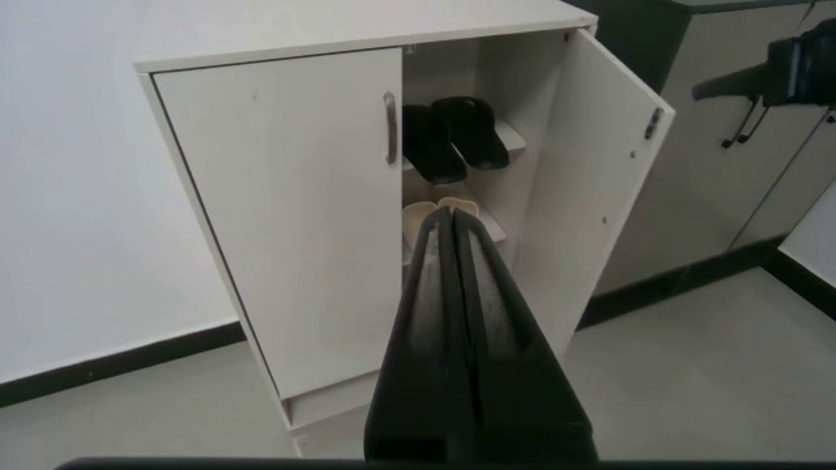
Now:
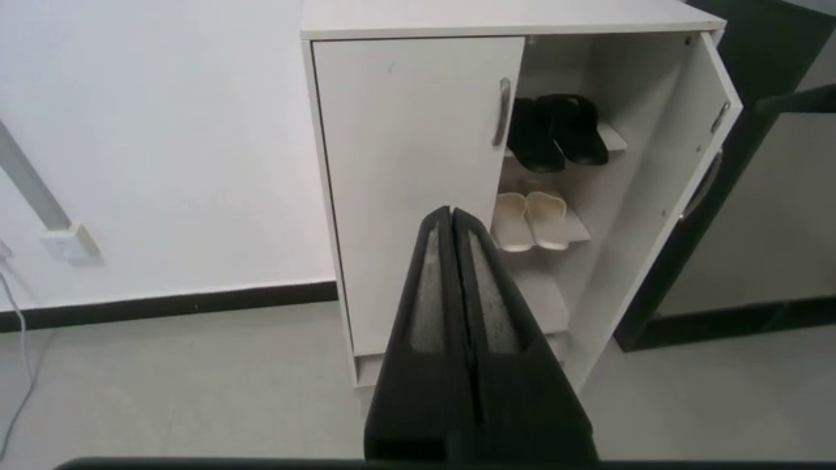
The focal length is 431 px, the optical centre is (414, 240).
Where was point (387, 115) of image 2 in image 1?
[262, 146]
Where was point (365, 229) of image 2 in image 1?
[263, 269]
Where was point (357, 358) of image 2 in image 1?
[285, 400]
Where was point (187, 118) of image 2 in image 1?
[33, 165]
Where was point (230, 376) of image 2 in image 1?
[142, 446]
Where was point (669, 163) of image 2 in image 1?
[567, 158]
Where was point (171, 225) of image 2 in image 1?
[39, 289]
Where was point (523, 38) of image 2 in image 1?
[399, 49]
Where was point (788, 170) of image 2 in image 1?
[672, 149]
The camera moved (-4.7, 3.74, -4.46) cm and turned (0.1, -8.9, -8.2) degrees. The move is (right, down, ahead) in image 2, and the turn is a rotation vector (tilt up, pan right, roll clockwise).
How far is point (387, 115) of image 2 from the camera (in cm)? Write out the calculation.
Same point in image 1: (262, 146)
Lens distortion: small
With the camera's turn undone = (262, 146) rotated by (-0.1, 8.9, 8.2) degrees = (348, 135)
Shift in x = 348 - 387 = -39 px
Pixels from centre = 348 - 414 = -66 px
Depth = (focal length · move right - pixels from centre · move ahead) / shift = (431 · (-4.7) - (-66) · (-4.46)) / (-39) = (-2025.7 - 294.36) / (-39) = -2320.06 / (-39) = 59.5 cm
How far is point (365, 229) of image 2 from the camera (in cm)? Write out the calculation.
Same point in image 1: (263, 269)
Lens distortion: small
With the camera's turn undone = (263, 269) rotated by (-0.1, 8.9, 8.2) degrees = (332, 252)
Shift in x = 332 - 365 = -33 px
Pixels from centre = 332 - 414 = -82 px
Depth = (focal length · move right - pixels from centre · move ahead) / shift = (431 · (-4.7) - (-82) · (-4.46)) / (-33) = (-2025.7 - 365.72) / (-33) = -2391.42 / (-33) = 72.5 cm
